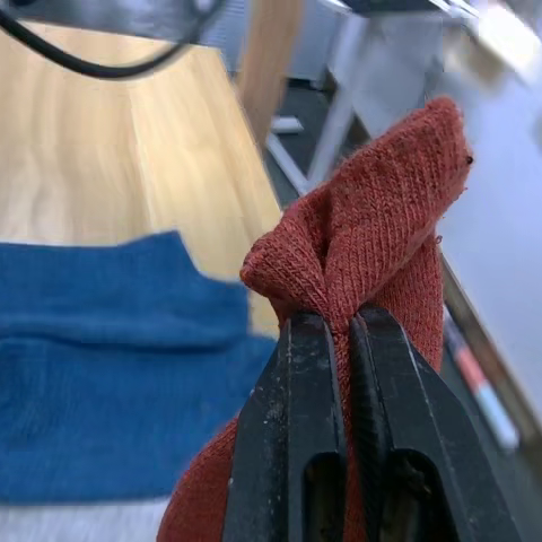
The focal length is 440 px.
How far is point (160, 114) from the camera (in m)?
0.400
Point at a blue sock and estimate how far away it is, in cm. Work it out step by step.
Position in the image: (45, 422)
Opposite edges: (105, 349), (106, 500)
Span in the image = √((106 − 105)² + (500 − 349)²) = 151 px
Real span ≈ 7.6 cm
Depth = focal length × real span / span in the image = 440 × 7.6 / 151 = 22.1 cm
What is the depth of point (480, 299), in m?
1.098
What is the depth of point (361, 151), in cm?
9.7
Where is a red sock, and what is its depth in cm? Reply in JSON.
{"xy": [355, 243], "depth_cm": 9.4}
